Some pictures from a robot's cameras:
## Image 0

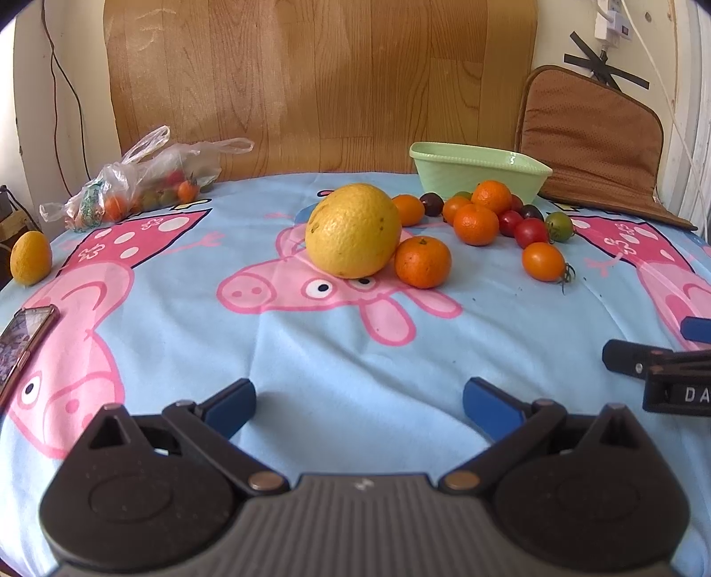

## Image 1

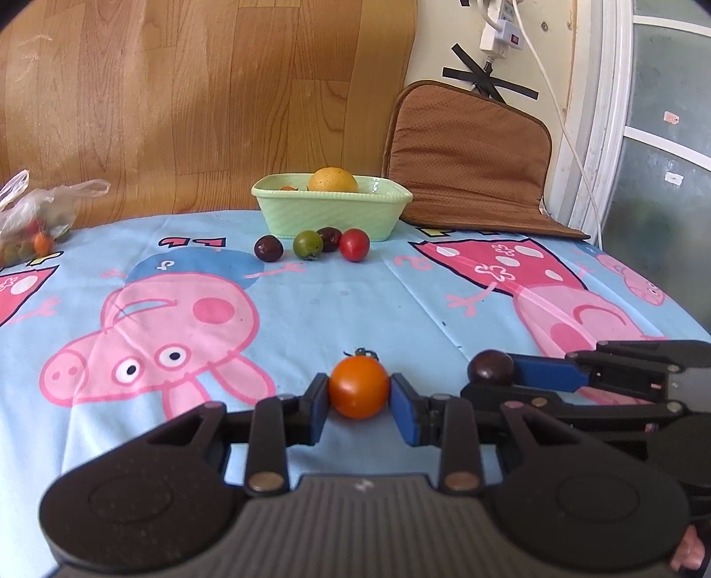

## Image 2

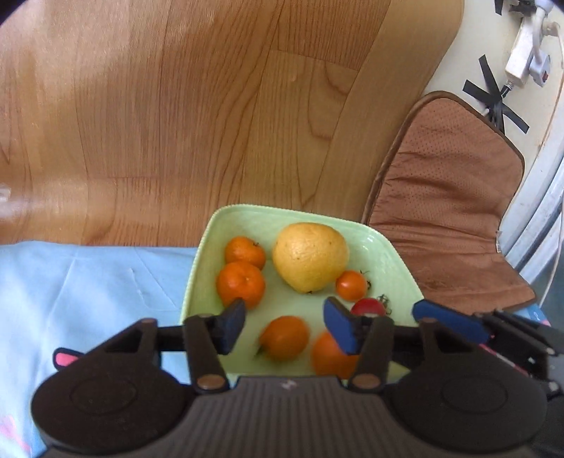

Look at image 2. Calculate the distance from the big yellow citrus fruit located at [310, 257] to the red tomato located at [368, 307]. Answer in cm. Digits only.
6.0
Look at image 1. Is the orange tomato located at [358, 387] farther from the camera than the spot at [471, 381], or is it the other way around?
spot at [471, 381]
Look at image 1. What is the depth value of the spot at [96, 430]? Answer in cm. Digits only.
11.4
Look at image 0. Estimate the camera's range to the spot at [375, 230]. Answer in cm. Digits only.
19.0
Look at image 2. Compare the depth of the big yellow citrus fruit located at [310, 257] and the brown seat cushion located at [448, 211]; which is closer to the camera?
big yellow citrus fruit
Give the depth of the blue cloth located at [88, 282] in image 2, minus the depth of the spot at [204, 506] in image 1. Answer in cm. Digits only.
12.7
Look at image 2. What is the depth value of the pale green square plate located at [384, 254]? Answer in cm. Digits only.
24.1
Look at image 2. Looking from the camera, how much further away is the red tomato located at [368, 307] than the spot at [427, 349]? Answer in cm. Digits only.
12.8
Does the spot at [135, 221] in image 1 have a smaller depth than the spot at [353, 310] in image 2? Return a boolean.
false
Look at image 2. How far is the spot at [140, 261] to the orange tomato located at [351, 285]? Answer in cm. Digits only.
19.0
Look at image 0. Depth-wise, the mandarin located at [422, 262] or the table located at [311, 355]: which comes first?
table
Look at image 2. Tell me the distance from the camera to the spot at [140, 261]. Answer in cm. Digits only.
21.2
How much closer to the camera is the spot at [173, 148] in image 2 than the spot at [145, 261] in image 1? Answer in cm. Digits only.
4.1
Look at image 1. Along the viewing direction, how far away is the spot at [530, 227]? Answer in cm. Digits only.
46.2
